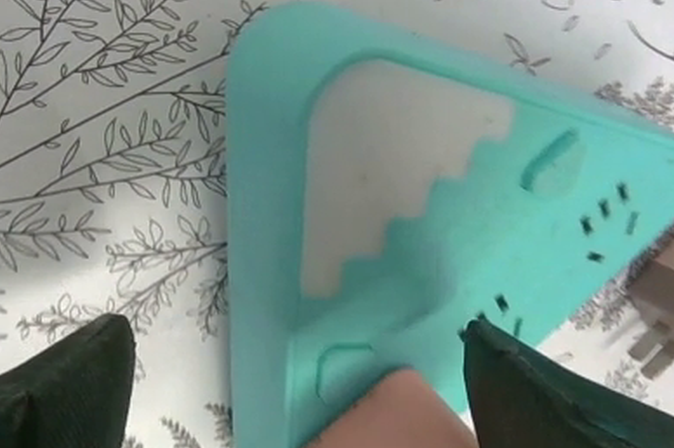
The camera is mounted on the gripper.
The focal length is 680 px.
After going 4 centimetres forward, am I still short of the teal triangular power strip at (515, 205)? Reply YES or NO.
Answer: NO
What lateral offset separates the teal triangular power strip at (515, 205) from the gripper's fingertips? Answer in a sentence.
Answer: Centering the tool tip on the teal triangular power strip at (515, 205) calls for a sideways translation of 4.9 centimetres to the right.
